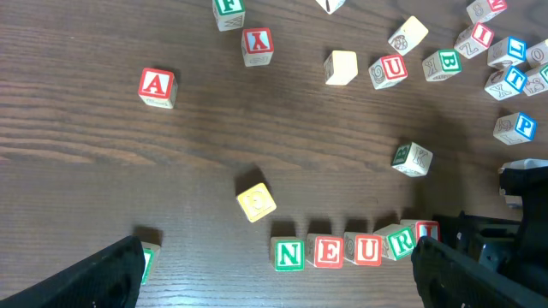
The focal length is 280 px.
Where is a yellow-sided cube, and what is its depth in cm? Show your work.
Location: (255, 200)
Edge pixels: (243, 210), (270, 195)
Span in the image = sqrt((270 - 243)^2 + (210 - 195)^2) = 31 px
Physical span: about 3.1 cm
Distance from the camera = focal length * physical span / span in the image = 280 * 3.1 / 31 = 28.0 cm
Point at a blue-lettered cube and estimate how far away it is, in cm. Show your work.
Location: (515, 131)
Edge pixels: (512, 114), (517, 143)
Span in the image = sqrt((517 - 512)^2 + (143 - 114)^2) = 29 px
Physical span: about 4.0 cm
Distance from the camera = focal length * physical span / span in the image = 280 * 4.0 / 29 = 38.6 cm
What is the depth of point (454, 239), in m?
0.288
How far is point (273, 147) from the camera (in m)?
0.322
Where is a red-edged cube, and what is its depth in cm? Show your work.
Location: (324, 245)
Edge pixels: (324, 234), (324, 267)
Span in the image = 267 - 234 = 33 px
Physical span: about 3.2 cm
Distance from the camera = focal length * physical span / span in the image = 280 * 3.2 / 33 = 27.2 cm
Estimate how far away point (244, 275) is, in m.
0.294
